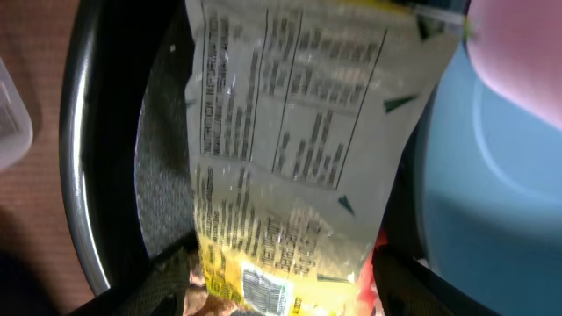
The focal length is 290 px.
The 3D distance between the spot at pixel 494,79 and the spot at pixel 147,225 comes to 14.9cm.
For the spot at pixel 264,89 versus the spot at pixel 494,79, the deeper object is the spot at pixel 494,79.
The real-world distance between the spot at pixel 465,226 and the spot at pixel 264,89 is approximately 10.7cm.
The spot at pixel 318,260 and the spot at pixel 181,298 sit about 4.6cm from each other.
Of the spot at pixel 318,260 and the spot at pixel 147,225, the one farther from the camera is the spot at pixel 147,225.
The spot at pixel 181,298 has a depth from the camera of 8.9cm.
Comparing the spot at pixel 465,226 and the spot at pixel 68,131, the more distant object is the spot at pixel 465,226.
